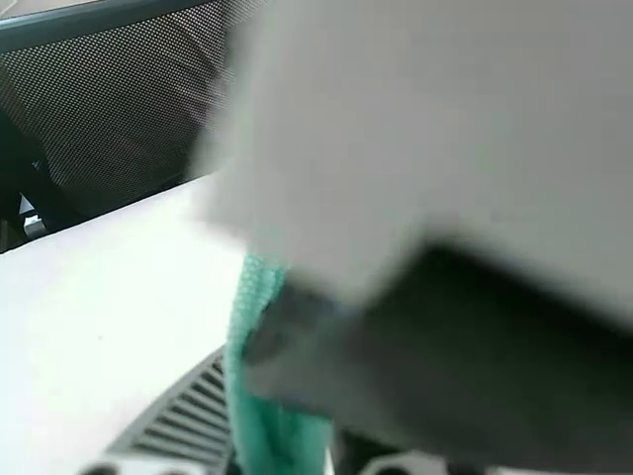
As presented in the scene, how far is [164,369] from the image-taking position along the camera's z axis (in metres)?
0.276

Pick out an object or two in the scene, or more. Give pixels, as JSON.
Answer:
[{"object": "teal band", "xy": [239, 341]}]
